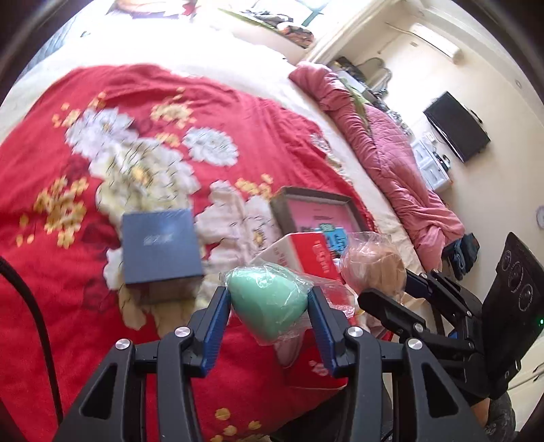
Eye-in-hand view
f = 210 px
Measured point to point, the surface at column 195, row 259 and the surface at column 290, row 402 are 21.9 cm apart.
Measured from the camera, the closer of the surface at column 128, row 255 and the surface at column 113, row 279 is the surface at column 128, row 255.
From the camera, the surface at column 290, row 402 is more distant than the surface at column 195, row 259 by 3.5 cm.
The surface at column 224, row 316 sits 10.2 cm from the camera.
